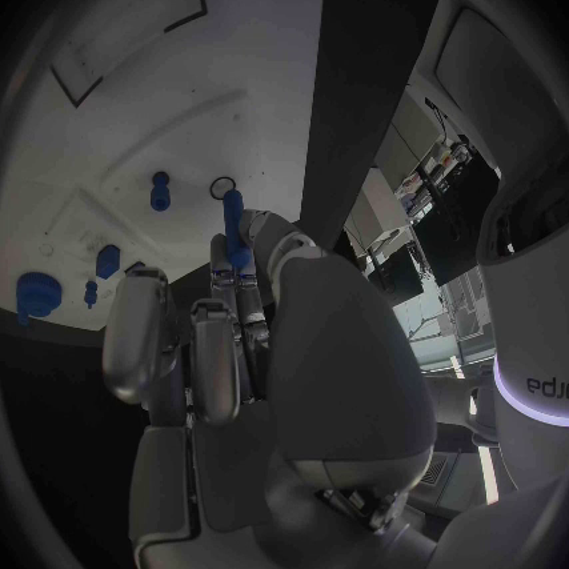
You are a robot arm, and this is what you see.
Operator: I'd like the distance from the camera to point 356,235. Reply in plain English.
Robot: The distance from the camera to point 356,235 is 1592 mm.
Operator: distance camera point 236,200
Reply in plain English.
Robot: Point 236,200 appears at a camera distance of 138 mm.
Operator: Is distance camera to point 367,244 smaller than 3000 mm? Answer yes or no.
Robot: Yes.
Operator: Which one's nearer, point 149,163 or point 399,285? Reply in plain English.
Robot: Between point 149,163 and point 399,285, the one that comes first in depth is point 149,163.
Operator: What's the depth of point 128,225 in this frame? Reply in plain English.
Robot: The distance between the lens and point 128,225 is 114 mm.
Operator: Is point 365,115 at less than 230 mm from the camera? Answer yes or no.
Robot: Yes.
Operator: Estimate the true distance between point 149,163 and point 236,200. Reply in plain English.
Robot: Between point 149,163 and point 236,200, the distance is 70 mm.
